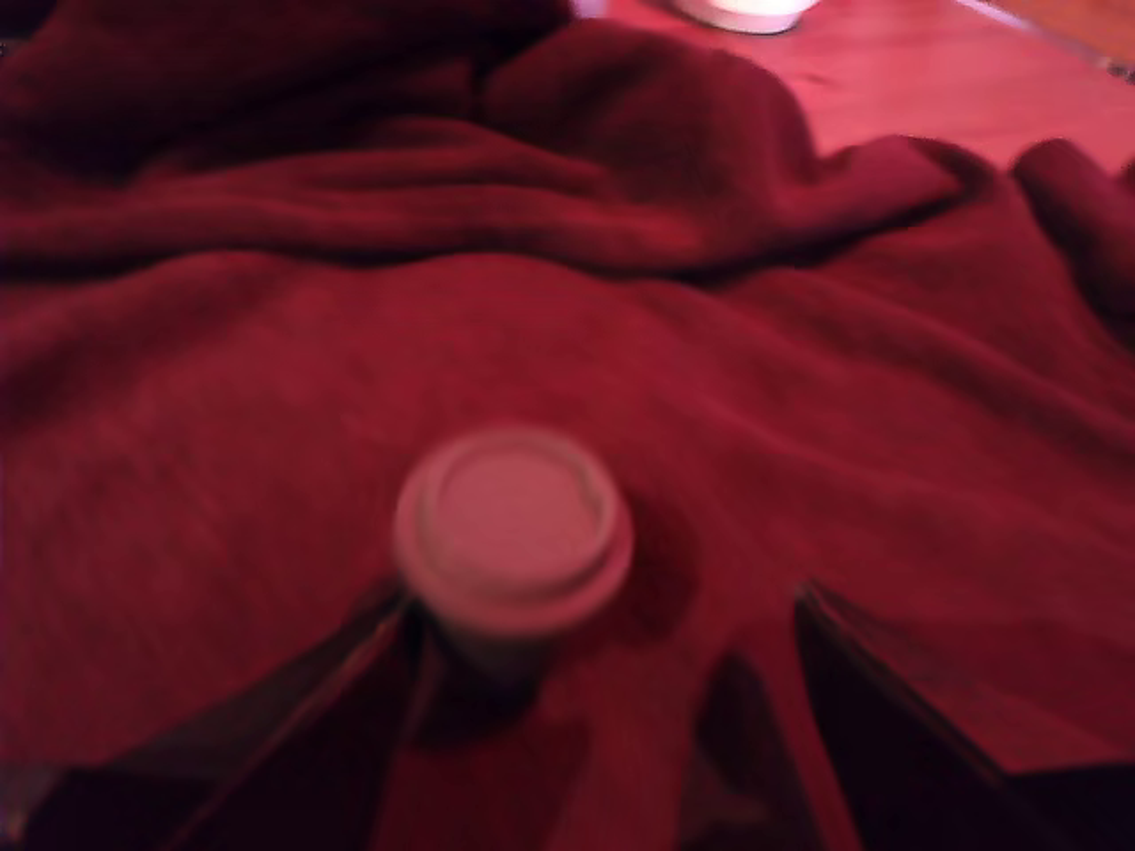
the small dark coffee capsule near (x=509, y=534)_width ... 3.5 centimeters
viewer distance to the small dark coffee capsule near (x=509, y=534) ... 11.5 centimeters
